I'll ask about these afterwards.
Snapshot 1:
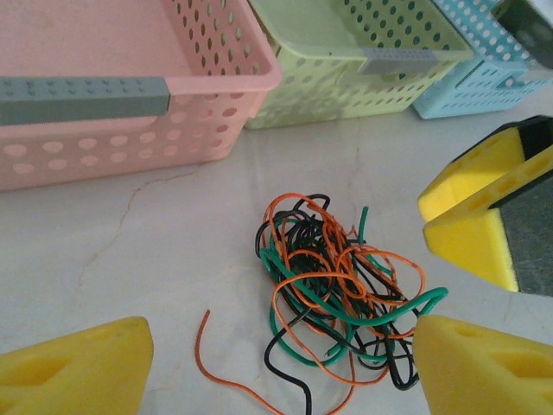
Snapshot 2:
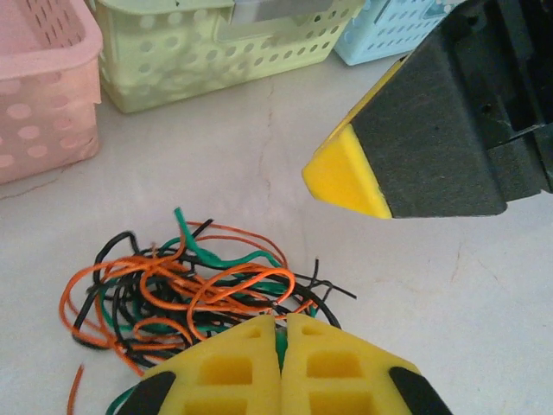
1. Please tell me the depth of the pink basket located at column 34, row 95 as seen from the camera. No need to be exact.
Roughly 133 millimetres.
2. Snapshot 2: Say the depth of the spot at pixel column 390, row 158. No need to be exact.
Roughly 109 millimetres.
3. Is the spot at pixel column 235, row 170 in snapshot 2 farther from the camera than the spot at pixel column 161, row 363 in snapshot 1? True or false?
True.
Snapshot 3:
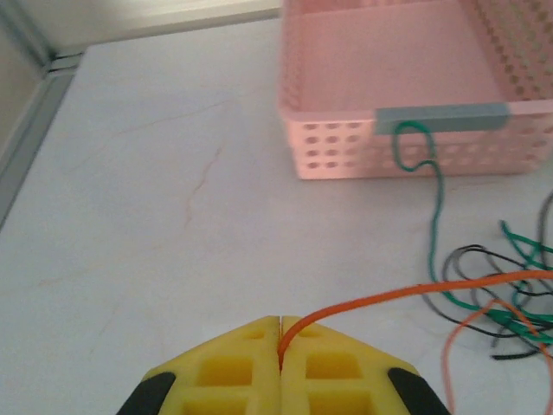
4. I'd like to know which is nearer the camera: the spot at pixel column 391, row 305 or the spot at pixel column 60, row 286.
The spot at pixel column 391, row 305.
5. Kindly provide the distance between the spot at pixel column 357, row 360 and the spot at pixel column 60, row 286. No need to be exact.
Roughly 283 millimetres.
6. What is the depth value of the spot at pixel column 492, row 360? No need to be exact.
Roughly 206 millimetres.
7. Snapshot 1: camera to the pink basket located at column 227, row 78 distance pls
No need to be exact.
Roughly 161 millimetres.
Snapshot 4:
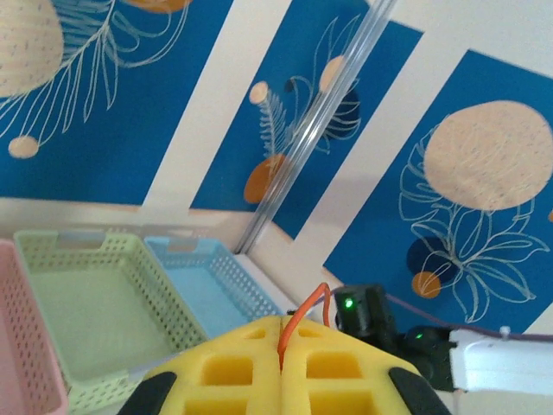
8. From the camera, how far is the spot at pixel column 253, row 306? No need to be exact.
Roughly 740 millimetres.
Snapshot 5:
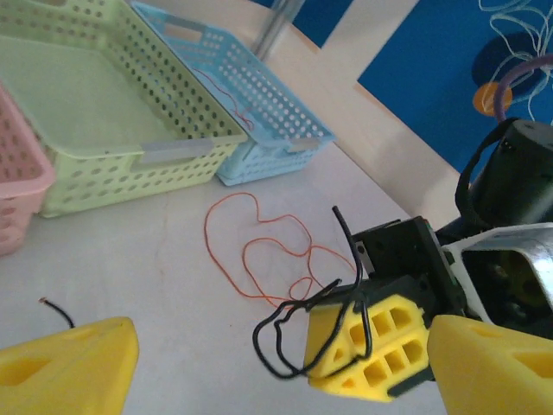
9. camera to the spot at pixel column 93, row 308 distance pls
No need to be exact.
Roughly 248 millimetres.
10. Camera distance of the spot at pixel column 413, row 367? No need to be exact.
Roughly 168 millimetres.
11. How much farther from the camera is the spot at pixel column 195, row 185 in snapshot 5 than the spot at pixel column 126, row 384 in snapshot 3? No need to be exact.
178 millimetres.
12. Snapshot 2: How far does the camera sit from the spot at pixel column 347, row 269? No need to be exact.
Roughly 219 millimetres.
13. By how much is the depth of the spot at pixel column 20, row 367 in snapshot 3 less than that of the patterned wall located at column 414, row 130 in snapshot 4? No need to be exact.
551 millimetres.
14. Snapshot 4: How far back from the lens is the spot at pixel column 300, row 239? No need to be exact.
Roughly 953 millimetres.
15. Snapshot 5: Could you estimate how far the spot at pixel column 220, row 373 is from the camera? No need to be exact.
Roughly 267 millimetres.
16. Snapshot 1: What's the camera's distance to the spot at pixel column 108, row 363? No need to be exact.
Roughly 74 millimetres.
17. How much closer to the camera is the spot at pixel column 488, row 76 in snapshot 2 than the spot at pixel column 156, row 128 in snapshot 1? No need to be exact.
73 millimetres.
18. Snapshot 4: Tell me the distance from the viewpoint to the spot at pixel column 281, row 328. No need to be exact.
Roughly 83 millimetres.
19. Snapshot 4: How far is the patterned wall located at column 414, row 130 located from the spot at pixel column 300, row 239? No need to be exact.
Roughly 407 millimetres.
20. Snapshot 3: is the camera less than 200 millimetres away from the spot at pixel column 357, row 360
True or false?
True.
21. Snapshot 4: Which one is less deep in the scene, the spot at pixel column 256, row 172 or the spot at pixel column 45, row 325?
The spot at pixel column 45, row 325.
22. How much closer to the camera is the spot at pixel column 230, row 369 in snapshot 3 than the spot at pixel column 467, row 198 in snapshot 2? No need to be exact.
34 millimetres.
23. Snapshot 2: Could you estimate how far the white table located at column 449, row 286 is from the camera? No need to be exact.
Roughly 239 millimetres.
